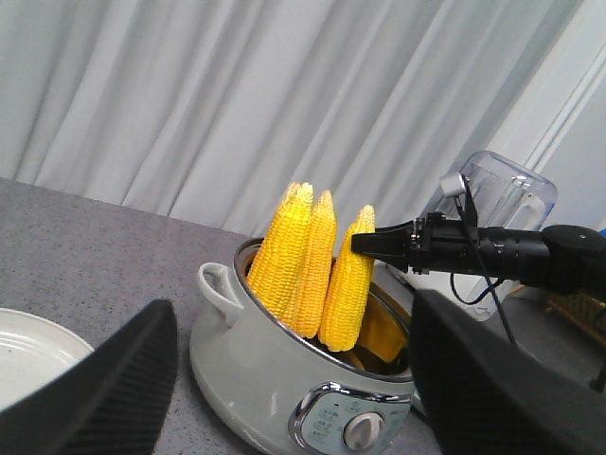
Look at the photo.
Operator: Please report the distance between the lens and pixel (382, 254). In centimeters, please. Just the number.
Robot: 53.1
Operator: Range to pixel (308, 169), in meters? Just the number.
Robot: 0.913
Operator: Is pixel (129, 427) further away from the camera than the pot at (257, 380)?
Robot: Nope.
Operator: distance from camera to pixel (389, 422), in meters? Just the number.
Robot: 0.436
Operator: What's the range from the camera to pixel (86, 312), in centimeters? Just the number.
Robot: 52.3
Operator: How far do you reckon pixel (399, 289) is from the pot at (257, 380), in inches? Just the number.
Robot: 27.7
